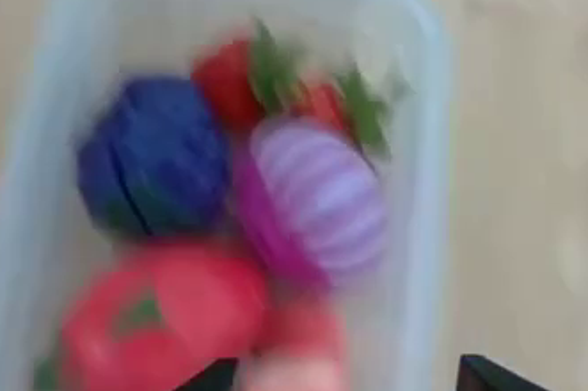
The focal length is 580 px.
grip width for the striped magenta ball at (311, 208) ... 4.5 cm
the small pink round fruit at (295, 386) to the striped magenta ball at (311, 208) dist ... 5.1 cm
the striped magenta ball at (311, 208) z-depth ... 16.8 cm
